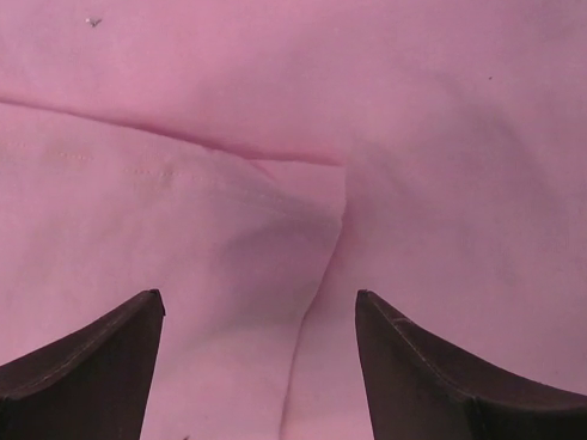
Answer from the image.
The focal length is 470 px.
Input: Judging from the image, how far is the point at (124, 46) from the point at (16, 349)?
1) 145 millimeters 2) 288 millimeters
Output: 1
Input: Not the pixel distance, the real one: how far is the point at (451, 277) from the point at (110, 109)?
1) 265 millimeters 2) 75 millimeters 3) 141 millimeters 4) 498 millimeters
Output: 3
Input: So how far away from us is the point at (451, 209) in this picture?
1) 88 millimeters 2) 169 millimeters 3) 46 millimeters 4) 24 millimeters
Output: 2
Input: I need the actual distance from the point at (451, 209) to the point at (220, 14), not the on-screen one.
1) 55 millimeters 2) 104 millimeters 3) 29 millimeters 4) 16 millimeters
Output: 2
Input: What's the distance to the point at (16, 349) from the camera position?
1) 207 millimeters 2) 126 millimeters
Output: 1
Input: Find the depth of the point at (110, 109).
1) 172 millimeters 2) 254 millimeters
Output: 1
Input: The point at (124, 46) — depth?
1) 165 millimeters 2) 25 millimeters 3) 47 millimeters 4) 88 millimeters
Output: 1
